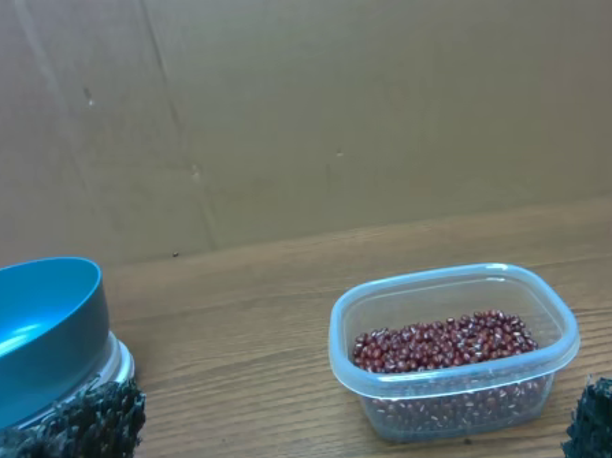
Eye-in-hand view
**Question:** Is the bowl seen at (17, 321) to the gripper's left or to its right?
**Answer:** left

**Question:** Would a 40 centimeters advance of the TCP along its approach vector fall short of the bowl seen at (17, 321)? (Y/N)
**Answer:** N

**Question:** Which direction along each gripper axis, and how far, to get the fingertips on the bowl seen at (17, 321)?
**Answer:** left by 31.3 centimeters / down by 15.8 centimeters / forward by 25.8 centimeters

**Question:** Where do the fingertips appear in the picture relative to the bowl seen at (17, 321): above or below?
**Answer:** below

